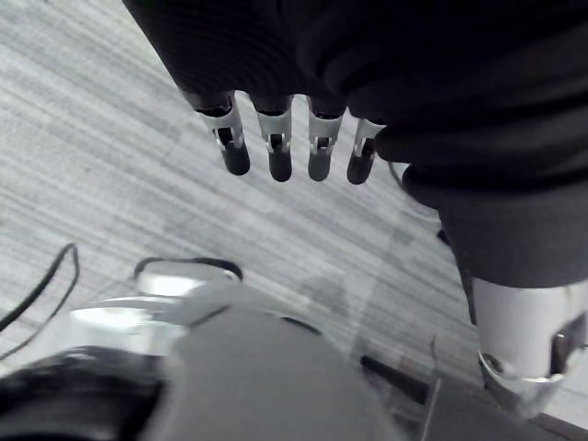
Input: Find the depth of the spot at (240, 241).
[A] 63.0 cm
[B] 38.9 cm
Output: A
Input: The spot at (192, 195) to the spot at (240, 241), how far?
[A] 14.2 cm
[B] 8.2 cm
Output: A
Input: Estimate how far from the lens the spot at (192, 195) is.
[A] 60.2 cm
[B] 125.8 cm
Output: A
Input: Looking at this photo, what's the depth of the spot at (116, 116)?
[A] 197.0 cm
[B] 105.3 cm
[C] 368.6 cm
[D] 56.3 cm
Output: D
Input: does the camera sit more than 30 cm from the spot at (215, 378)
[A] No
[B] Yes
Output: A
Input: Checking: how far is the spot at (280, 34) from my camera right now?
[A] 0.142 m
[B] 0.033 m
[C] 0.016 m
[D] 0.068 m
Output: D
